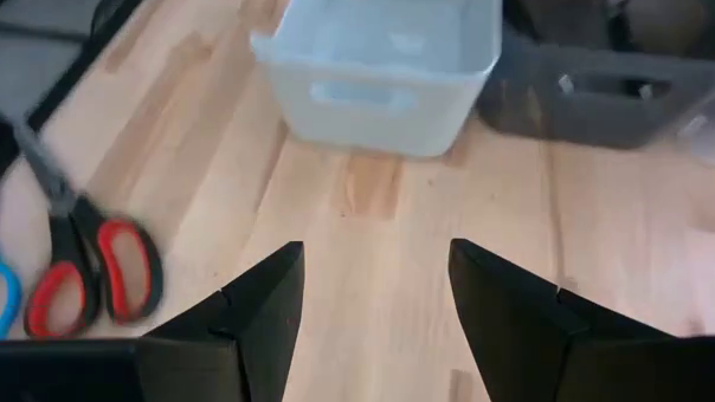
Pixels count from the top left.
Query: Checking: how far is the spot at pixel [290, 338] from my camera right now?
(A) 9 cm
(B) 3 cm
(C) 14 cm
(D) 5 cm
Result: (A)
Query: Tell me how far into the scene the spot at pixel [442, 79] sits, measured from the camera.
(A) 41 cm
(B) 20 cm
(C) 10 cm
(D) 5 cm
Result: (B)
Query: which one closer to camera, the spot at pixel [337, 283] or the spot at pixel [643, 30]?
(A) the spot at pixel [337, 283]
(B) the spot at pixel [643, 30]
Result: (A)
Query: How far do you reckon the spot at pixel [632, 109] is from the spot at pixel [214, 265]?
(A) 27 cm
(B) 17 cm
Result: (A)
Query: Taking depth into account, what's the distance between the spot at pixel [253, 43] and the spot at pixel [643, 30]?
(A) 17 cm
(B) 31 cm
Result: (B)
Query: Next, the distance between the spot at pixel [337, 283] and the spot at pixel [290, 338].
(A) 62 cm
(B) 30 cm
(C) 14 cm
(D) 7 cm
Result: (C)
